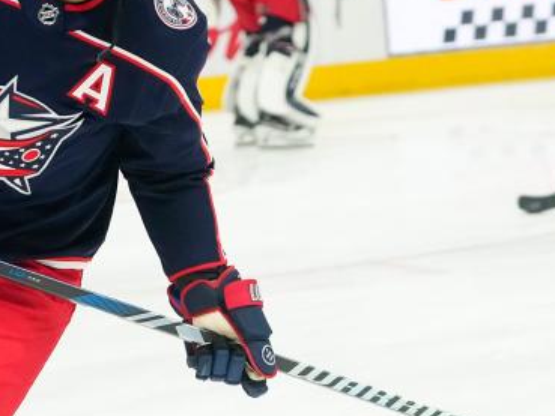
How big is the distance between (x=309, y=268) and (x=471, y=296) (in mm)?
1217

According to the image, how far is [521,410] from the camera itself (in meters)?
7.86

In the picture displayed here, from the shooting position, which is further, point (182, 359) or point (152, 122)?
point (182, 359)

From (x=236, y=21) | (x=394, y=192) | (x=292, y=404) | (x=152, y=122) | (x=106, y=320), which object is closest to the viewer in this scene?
(x=152, y=122)

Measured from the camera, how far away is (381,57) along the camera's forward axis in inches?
762

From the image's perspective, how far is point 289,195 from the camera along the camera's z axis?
14.0m

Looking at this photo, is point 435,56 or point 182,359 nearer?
point 182,359

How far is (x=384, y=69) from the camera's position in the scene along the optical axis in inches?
765

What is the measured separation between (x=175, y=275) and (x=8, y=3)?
53 cm

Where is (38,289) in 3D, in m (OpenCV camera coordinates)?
(-0.29, 0.10, 4.98)

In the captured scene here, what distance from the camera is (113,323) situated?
32.2 feet

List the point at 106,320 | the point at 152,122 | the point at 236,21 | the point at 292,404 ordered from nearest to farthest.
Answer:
the point at 152,122
the point at 292,404
the point at 106,320
the point at 236,21

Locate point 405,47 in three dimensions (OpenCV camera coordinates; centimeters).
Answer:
(61, -77, 1940)

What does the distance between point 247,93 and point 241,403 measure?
340 inches

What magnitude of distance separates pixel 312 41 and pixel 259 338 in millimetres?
13945

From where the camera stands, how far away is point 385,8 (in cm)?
1929

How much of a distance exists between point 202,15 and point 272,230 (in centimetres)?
777

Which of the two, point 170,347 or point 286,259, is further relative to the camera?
point 286,259

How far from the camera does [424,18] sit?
63.7 feet

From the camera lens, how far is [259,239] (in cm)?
1242

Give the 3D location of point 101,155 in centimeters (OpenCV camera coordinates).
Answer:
(-22, -6, 501)

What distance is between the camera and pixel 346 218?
12.9 metres

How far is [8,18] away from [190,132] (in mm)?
328
